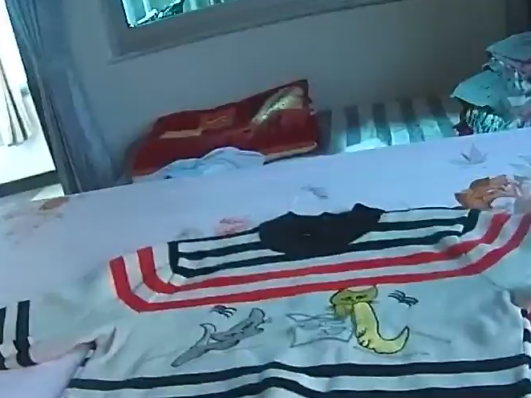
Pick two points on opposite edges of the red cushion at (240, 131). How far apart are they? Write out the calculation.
True size ≈ 62.3 cm
Edge pixels: (133, 157), (313, 114)
Size in pixels = √((313 - 133)² + (157 - 114)²) = 185 px
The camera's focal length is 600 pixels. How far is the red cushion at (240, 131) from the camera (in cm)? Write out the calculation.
Depth = focal length · true size / size in pixels = 600 · 62.3 / 185 = 202.1 cm
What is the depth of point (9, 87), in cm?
383.4
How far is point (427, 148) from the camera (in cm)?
92.2
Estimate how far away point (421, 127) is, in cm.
188.1
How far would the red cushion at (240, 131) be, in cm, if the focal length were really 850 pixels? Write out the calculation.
Depth = focal length · true size / size in pixels = 850 · 62.3 / 185 = 286.2 cm
